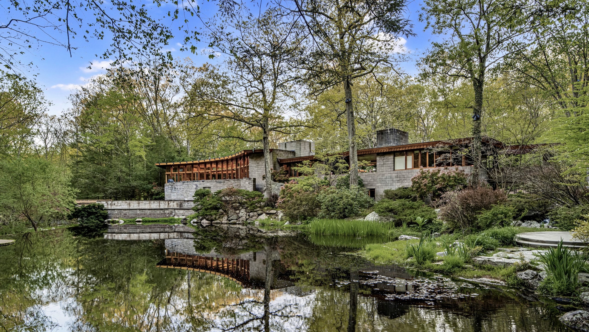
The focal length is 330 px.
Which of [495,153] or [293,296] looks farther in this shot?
[495,153]

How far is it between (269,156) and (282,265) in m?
18.5

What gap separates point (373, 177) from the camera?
69.2ft

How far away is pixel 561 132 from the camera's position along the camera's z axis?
620cm

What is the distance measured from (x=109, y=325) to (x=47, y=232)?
16.4 meters

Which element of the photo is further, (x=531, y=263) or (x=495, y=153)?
(x=495, y=153)

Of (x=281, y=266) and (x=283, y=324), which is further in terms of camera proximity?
(x=281, y=266)

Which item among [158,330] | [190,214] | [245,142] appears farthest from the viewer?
[245,142]

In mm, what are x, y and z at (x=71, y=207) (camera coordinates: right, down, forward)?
(-13206, 2456, 19594)

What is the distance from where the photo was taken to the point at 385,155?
2059 centimetres

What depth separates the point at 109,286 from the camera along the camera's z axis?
20.5ft

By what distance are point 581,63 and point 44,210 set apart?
25761mm

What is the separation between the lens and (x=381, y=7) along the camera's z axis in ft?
19.4

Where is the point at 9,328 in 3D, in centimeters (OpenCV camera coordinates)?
(-373, 212, 434)

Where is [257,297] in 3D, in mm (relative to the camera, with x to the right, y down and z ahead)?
(-624, 2188, 5531)

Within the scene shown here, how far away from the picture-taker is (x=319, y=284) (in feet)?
20.3

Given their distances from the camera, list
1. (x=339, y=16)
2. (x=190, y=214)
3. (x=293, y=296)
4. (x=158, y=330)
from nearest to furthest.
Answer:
(x=158, y=330), (x=293, y=296), (x=339, y=16), (x=190, y=214)

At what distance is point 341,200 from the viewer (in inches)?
634

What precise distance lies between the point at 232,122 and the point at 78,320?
20017 millimetres

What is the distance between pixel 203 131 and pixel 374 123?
13787mm

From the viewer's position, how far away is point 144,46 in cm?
584

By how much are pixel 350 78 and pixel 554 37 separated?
8.50 m

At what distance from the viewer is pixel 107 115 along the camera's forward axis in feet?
97.2
